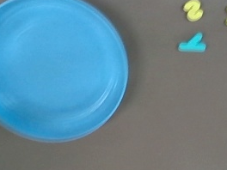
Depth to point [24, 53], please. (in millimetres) Roughly 440 mm.
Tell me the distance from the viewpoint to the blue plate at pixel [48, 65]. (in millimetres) That's 445 mm.
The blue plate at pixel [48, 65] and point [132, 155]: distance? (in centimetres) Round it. Roughly 18 cm in a straight line.
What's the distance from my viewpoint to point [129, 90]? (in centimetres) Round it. The camera is 46 cm from point [129, 90].
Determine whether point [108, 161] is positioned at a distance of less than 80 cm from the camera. Yes.
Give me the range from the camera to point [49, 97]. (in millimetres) About 461 mm from the camera.
